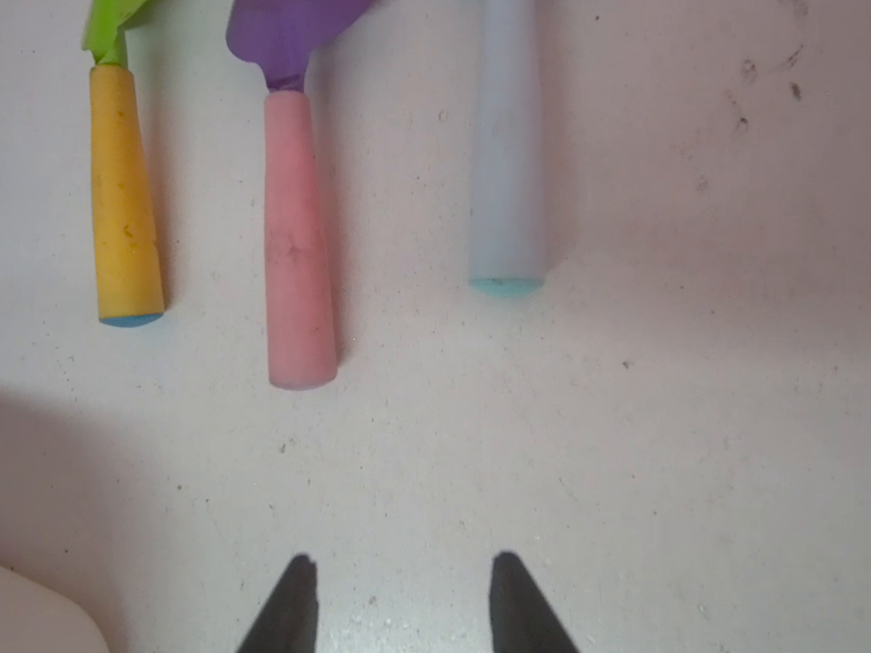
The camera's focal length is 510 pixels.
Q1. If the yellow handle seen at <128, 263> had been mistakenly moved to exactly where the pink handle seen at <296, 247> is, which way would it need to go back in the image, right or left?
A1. left

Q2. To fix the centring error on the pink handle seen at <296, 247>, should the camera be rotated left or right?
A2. left

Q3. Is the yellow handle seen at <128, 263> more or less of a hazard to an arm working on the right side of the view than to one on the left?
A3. less

